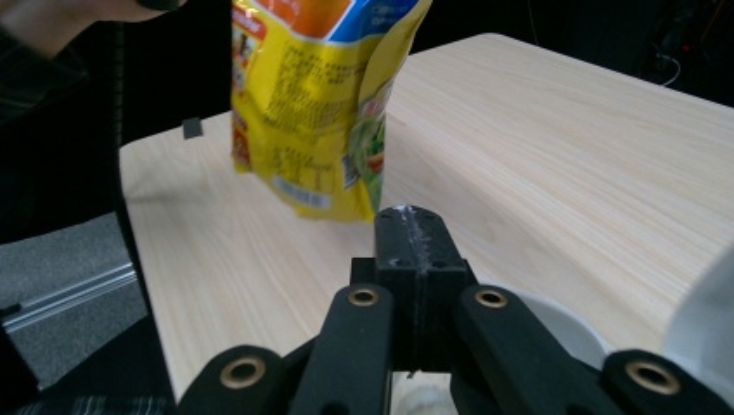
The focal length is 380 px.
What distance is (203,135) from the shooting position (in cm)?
43.8

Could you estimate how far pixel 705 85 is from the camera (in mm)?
1318

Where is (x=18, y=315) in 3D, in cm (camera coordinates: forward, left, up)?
(104.6, 97.4, -30.3)

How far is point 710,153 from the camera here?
0.359m

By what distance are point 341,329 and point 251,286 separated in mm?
227

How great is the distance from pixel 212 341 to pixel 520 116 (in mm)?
384

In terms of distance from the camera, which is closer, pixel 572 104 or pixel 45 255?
pixel 572 104

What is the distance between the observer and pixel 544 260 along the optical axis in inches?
10.78

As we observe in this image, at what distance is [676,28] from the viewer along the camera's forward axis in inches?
51.36

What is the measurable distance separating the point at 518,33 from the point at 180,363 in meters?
1.452

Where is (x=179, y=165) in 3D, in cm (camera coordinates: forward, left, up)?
(39.5, 19.7, 4.5)

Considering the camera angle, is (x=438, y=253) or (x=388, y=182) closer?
(x=438, y=253)

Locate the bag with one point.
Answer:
[321,104]

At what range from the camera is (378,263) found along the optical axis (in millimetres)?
81

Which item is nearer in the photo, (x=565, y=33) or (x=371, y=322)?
(x=371, y=322)

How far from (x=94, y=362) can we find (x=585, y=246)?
411 mm

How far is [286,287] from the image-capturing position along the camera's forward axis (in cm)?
26.9

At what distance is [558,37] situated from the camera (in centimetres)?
132.0
